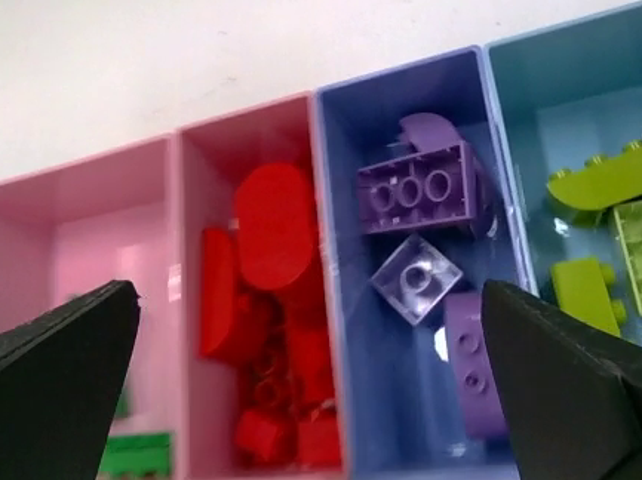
### What distance separates point [533, 257] from point [444, 89] (cm)? Reply in plain English.
Point [533, 257] and point [444, 89] are 9.0 centimetres apart.

### Is point [460, 116] set back farther from the camera than point [187, 467]?
Yes

### what depth is point [141, 34] at
(in cm) Reply in plain English.
From the lens, point [141, 34] is about 41.4 centimetres away.

### distance camera point [533, 257]
(in cm) Reply in plain English.
Seen from the camera, point [533, 257] lies at a depth of 27.4 centimetres.

### Where along the depth axis is point [313, 265], counting from the camera (cm)? Reply in plain English.
The image puts point [313, 265] at a depth of 25.2 centimetres.

### Tell me if point [404, 338] is nearer to the camera than 18 centimetres.
No

